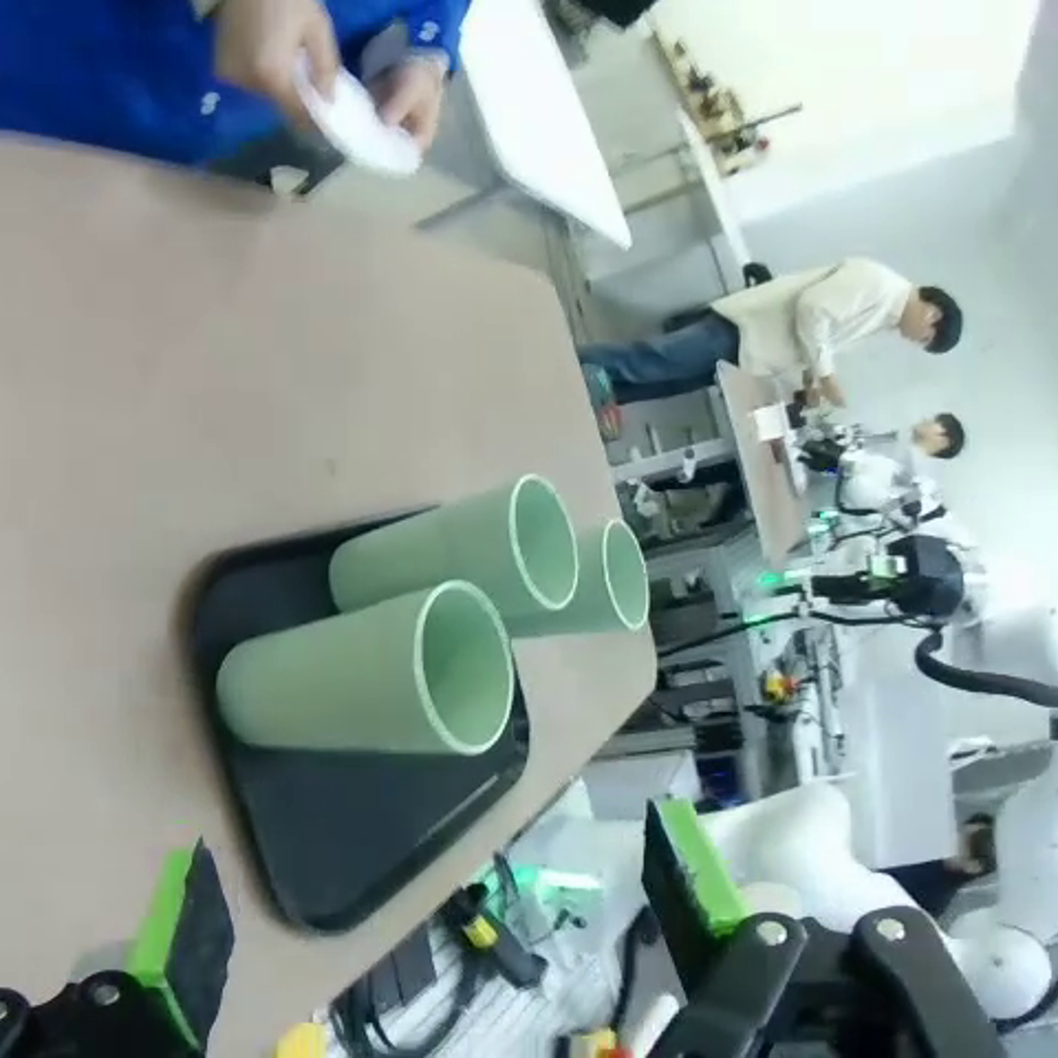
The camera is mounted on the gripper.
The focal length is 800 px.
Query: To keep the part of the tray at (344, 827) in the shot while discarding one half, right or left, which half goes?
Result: Right.
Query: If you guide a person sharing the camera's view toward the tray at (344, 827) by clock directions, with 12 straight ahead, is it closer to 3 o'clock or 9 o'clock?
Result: 9 o'clock.
